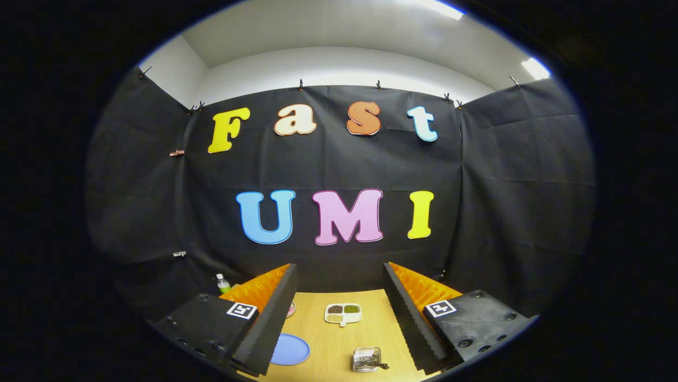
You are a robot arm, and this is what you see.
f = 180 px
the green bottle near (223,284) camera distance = 22.5 inches
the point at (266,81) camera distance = 35.1 inches
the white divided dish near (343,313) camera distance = 23.5 inches
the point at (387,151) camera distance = 35.4 inches
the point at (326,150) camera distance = 33.6 inches
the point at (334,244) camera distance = 35.2 inches
